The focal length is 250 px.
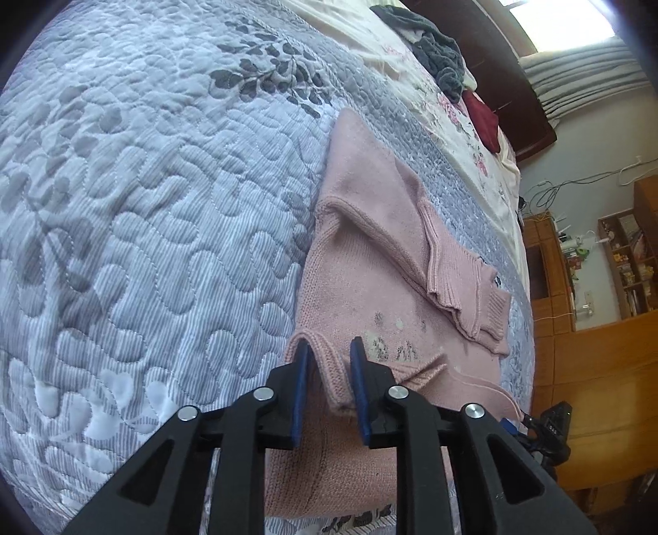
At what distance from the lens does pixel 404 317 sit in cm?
23.1

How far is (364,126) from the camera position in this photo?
250mm

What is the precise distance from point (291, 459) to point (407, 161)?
42.3 cm

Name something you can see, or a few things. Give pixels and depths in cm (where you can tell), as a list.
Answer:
- bright window (567, 24)
- dark wooden headboard (513, 90)
- bed (123, 205): 9.3 cm
- pale quilted cover (144, 205): 10.1 cm

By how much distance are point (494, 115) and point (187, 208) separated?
5.060 feet

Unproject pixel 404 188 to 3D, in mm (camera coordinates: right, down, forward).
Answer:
(94, -114, 291)

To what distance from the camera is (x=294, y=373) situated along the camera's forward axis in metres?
0.097

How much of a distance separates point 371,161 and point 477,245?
1.221 ft

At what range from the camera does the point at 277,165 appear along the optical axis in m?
0.176

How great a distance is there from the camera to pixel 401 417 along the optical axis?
0.230ft

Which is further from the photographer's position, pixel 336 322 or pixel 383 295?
pixel 383 295

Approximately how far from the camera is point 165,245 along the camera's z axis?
4.24 inches

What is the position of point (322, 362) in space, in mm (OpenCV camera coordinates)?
(-3, 41, 120)

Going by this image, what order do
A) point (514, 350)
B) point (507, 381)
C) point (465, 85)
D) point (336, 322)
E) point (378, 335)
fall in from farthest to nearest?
1. point (465, 85)
2. point (514, 350)
3. point (507, 381)
4. point (378, 335)
5. point (336, 322)

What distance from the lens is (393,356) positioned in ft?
0.660

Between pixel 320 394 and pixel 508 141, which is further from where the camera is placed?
pixel 508 141

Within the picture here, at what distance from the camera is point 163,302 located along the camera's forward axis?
10.3 cm

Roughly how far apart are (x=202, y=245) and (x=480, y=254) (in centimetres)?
53.9
